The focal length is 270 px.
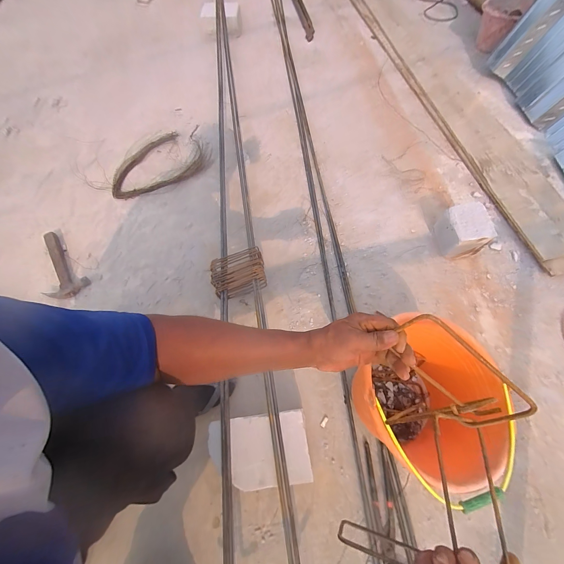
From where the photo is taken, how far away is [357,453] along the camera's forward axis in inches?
26.43

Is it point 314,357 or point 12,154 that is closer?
point 314,357

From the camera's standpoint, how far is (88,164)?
126.3cm

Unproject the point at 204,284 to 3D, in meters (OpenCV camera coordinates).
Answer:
(-0.272, 0.008, 0.944)

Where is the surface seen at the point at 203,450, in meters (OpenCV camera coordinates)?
(-0.207, 0.445, 0.707)

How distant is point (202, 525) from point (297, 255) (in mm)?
785

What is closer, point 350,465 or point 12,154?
point 350,465

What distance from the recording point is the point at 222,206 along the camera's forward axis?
1059mm

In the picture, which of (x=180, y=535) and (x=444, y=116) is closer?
(x=180, y=535)

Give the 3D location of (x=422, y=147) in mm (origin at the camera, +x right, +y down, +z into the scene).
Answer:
(622, -595, 1174)

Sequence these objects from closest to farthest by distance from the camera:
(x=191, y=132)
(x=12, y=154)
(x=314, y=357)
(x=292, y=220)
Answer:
(x=314, y=357), (x=292, y=220), (x=191, y=132), (x=12, y=154)

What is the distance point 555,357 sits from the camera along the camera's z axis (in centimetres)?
76.9

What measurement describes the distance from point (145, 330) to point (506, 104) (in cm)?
180.9

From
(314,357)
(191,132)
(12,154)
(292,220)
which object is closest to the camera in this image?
(314,357)

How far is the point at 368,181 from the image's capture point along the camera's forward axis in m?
1.090

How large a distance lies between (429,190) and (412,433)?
87.0cm

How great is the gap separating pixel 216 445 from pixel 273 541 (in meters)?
0.259

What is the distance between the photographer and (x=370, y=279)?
898mm

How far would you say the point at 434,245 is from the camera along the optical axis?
939 millimetres

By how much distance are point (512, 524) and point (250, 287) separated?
84.9 cm

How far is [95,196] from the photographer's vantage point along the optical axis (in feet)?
3.686

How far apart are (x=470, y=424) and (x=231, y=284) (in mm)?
666

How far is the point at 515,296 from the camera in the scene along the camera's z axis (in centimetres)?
84.4
